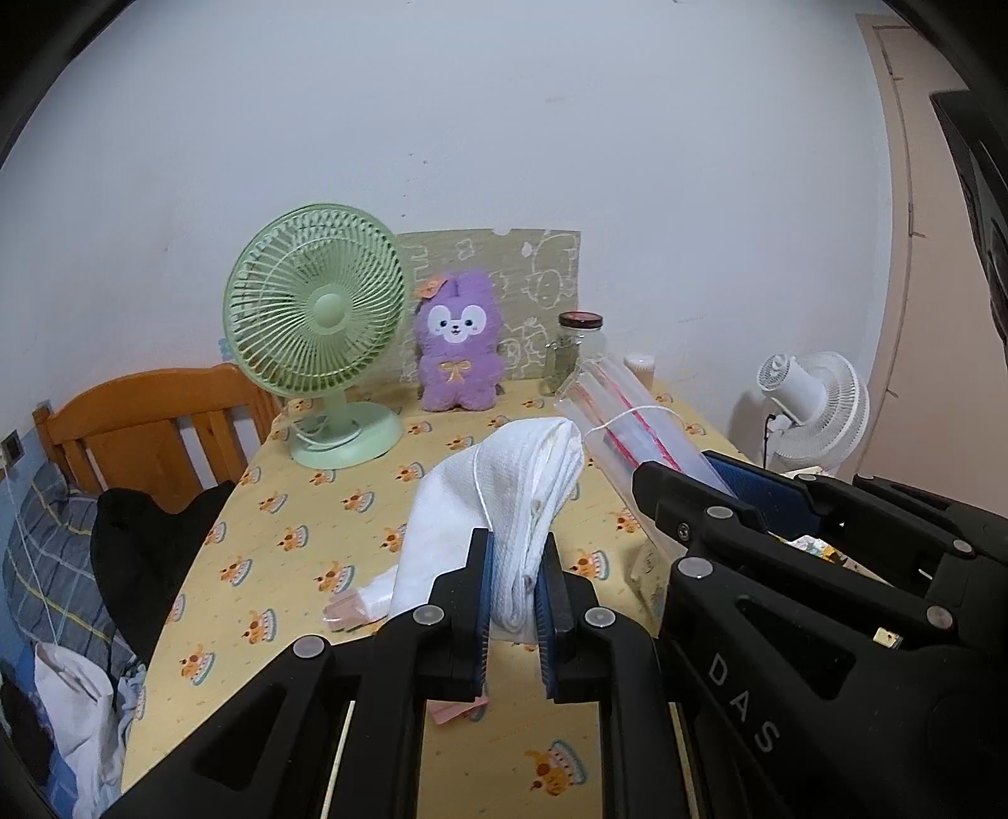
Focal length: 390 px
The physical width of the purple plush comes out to 12.3 centimeters.
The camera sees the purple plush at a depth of 57.7 centimeters.
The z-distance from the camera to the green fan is 33.0 centimeters.
